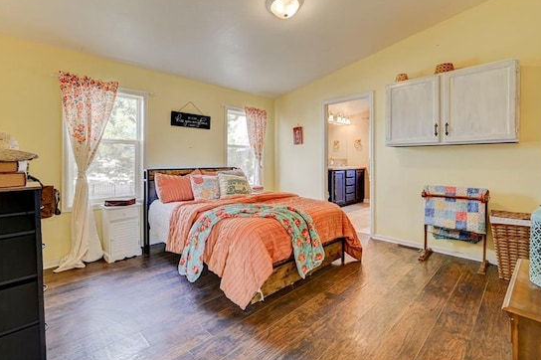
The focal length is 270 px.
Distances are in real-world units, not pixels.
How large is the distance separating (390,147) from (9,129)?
454 cm

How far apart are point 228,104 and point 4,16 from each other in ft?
9.30

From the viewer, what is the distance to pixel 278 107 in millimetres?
5464

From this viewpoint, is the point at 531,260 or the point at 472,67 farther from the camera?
the point at 472,67

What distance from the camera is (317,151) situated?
481 cm

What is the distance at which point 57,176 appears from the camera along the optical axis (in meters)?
3.03

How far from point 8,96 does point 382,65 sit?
451 cm

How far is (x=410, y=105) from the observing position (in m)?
3.42

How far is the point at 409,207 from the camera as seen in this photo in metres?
3.82

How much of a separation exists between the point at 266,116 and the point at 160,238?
2979mm

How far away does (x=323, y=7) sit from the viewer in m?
2.73

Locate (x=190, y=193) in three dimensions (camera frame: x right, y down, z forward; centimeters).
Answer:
(-106, 17, 361)

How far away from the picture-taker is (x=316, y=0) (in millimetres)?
2603

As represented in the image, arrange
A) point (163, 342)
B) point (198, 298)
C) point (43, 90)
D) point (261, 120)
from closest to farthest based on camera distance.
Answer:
point (163, 342), point (198, 298), point (43, 90), point (261, 120)

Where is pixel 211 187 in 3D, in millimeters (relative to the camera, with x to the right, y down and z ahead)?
(-792, 93, 3627)

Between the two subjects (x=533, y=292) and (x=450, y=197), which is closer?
(x=533, y=292)

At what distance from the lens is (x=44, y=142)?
2.92 meters

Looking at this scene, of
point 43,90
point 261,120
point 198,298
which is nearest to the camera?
point 198,298

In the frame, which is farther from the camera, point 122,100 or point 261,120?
point 261,120

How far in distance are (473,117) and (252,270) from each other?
9.29 feet

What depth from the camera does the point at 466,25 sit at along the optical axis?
320 cm

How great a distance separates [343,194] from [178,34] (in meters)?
5.27

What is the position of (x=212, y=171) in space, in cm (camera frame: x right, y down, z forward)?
(-93, -14, 432)
